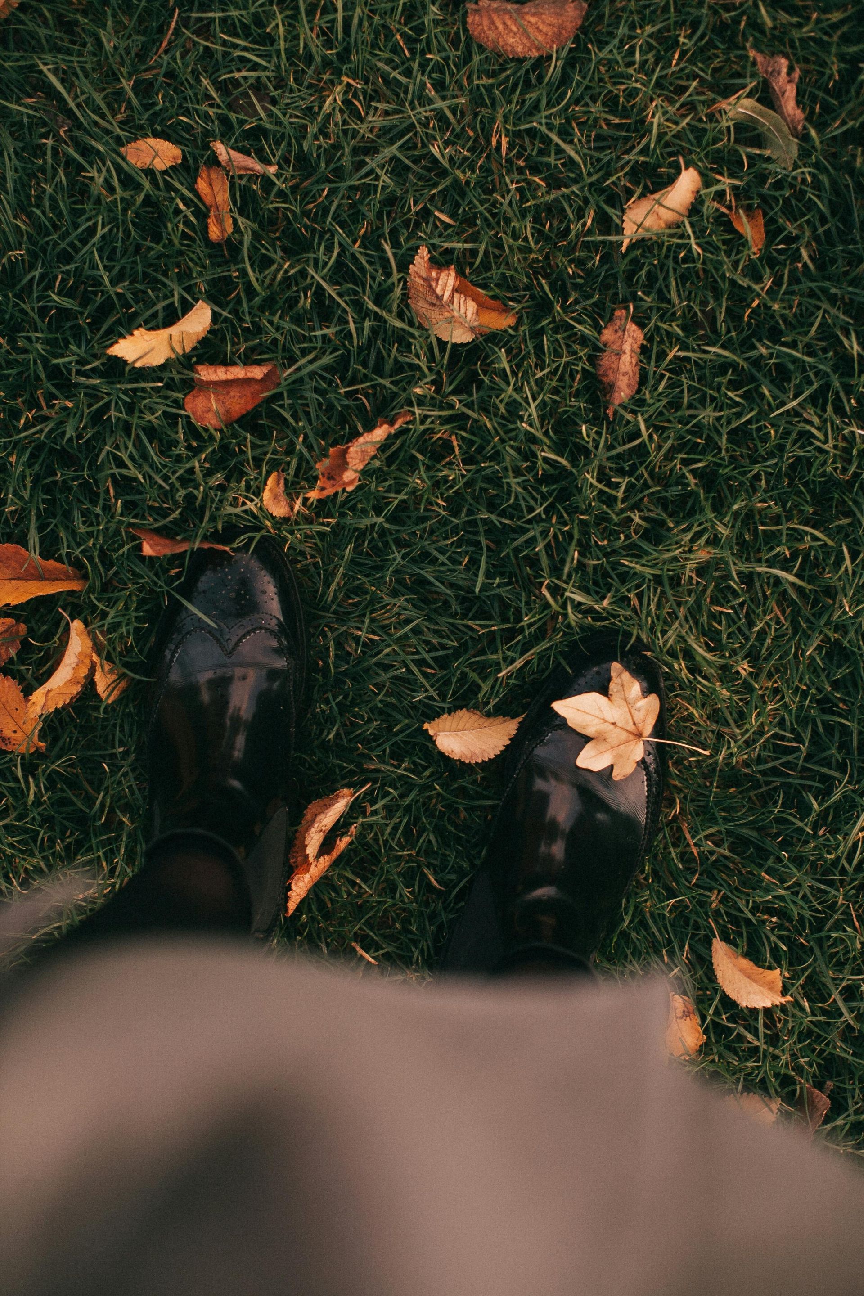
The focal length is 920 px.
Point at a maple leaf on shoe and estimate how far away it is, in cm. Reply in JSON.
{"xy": [612, 723], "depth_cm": 57.3}
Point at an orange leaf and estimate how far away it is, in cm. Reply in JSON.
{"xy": [353, 458], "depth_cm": 55.8}
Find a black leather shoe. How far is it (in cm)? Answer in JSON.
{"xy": [231, 713], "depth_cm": 57.0}
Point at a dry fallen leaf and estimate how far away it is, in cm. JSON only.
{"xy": [314, 843], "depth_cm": 56.8}
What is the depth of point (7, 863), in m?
0.583
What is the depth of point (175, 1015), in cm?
41.4
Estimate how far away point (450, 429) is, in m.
0.561
